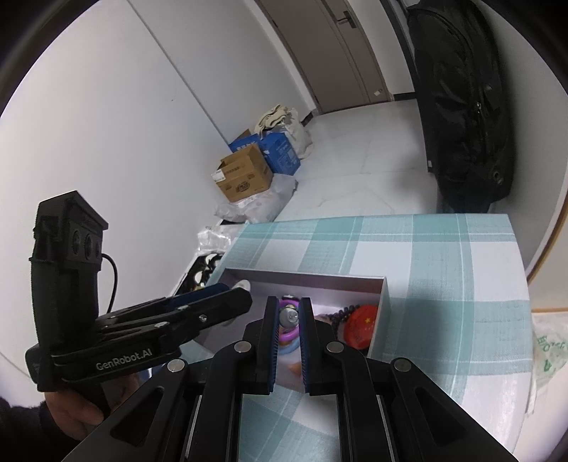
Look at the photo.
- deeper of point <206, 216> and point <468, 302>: point <206, 216>
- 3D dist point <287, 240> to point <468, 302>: 0.260 meters
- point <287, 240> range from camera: 0.336 meters
